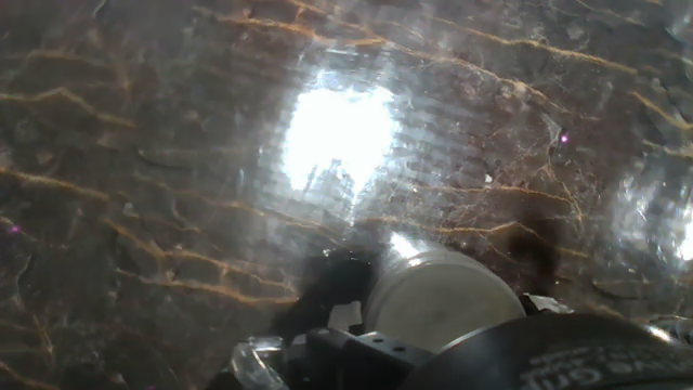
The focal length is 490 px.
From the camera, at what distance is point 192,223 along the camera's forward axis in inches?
10.48

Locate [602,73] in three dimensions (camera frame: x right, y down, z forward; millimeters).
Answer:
(137, -69, 271)

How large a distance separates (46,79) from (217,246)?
0.128 meters

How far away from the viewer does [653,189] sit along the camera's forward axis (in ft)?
0.892

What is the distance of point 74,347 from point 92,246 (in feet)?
0.180

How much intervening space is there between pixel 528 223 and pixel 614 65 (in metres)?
0.099

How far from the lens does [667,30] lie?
0.272 m

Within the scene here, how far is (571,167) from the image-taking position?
0.271m

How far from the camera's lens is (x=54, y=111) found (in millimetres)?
264

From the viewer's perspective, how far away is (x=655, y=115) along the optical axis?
272 millimetres

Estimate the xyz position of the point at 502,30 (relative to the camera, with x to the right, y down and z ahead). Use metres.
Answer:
(0.082, -0.092, 0.270)

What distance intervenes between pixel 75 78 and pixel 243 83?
9.0cm

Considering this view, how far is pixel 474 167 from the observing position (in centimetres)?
27.0

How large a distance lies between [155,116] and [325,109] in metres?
0.092

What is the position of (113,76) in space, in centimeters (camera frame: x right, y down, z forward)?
(-12.9, -6.6, 26.5)

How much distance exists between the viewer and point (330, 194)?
0.268m

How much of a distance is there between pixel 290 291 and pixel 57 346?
5.02 inches

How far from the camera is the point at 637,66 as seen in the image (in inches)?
10.70
